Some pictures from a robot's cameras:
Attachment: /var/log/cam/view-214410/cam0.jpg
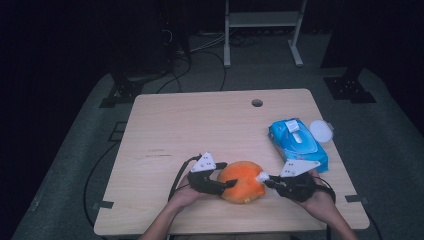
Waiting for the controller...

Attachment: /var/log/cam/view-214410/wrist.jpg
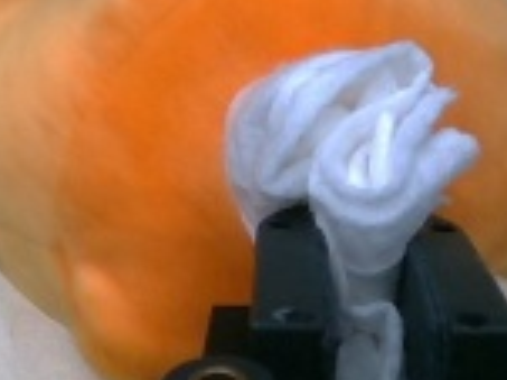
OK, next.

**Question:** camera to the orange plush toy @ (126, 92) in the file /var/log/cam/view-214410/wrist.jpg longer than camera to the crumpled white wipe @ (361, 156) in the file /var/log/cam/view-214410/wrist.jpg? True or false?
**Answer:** true

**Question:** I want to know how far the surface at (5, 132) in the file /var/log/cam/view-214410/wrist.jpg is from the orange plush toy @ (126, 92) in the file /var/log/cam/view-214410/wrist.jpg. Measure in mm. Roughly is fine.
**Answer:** 33 mm

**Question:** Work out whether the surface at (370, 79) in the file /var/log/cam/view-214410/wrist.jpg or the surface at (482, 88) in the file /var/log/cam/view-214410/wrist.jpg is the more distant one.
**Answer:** the surface at (482, 88) in the file /var/log/cam/view-214410/wrist.jpg

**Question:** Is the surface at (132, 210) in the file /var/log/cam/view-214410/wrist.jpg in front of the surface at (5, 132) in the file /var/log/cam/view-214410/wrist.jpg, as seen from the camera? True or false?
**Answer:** true

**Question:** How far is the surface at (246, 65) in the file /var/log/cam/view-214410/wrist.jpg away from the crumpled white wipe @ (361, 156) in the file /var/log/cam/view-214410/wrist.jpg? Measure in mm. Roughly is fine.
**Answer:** 32 mm

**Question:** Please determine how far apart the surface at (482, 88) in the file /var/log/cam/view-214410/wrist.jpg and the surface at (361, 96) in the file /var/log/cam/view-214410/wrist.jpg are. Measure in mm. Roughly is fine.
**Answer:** 37 mm

